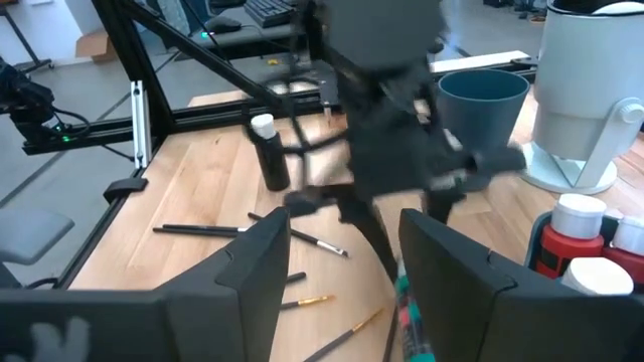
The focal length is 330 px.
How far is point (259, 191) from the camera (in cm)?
44.1
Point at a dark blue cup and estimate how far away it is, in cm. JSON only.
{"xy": [475, 101], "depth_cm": 30.5}
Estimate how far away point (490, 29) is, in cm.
363.2
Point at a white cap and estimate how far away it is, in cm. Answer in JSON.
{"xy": [263, 125], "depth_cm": 38.2}
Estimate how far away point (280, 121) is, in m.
0.604
